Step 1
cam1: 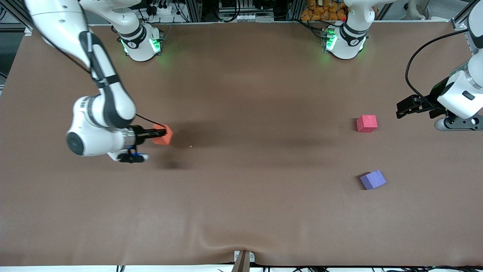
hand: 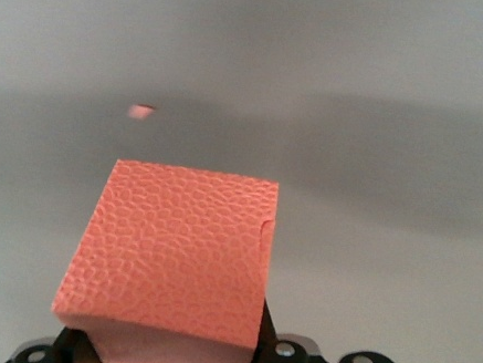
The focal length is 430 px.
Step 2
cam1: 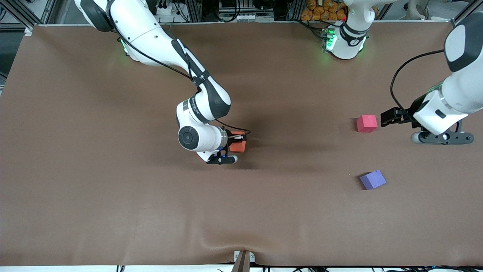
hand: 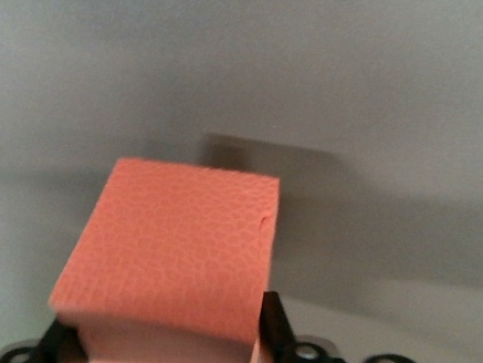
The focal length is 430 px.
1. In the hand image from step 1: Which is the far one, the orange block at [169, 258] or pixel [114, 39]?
pixel [114, 39]
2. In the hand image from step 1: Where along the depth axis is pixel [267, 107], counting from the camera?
23.9cm
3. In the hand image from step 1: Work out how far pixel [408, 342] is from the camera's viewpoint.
31.8cm
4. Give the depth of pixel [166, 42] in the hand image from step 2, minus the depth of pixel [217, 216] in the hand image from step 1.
3.7cm
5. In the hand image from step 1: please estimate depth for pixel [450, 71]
20.4cm
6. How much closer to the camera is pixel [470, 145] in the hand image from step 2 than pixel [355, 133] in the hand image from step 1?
6.8cm
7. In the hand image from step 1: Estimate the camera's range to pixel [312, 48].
21.4cm
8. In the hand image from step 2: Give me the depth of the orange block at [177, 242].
13.7cm
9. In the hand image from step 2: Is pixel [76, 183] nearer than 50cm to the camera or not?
yes
